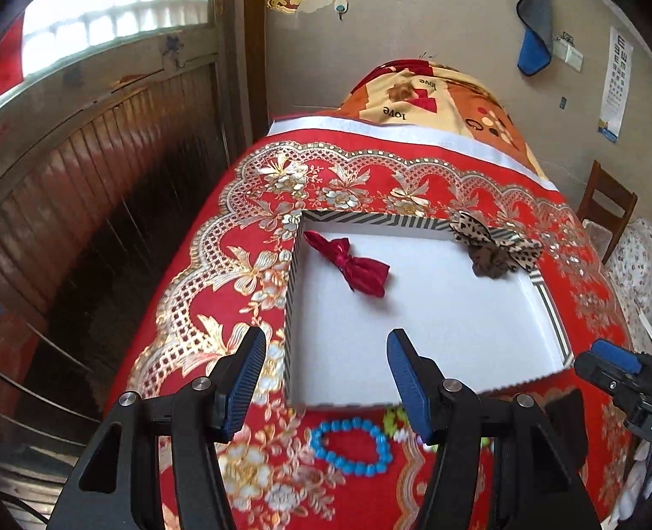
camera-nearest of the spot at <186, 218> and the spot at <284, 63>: the spot at <186, 218>
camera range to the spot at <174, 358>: 22.3 cm
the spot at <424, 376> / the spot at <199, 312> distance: 24.8 cm
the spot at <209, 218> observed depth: 35.9 cm
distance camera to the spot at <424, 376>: 8.2 cm
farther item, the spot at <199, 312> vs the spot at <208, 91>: the spot at <208, 91>
